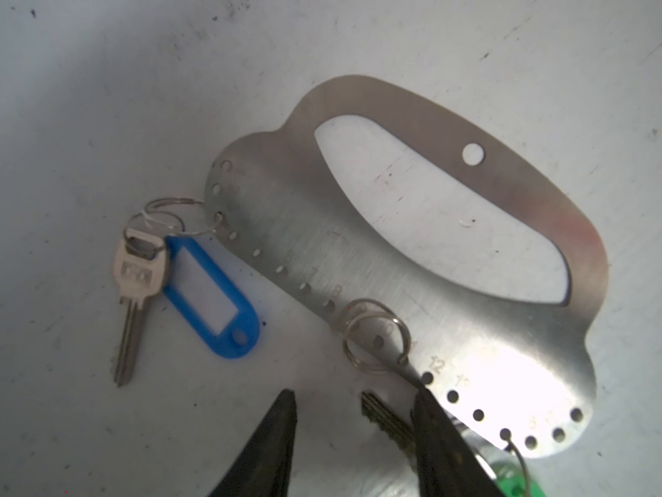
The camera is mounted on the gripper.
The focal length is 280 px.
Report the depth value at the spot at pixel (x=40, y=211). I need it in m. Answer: 0.117
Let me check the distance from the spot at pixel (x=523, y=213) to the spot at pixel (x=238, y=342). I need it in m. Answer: 0.110
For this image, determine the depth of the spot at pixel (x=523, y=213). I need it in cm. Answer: 9.4
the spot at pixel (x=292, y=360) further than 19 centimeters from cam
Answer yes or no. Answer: no
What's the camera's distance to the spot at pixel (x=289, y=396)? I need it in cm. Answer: 9.3
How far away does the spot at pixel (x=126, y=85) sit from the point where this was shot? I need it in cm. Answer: 11.4
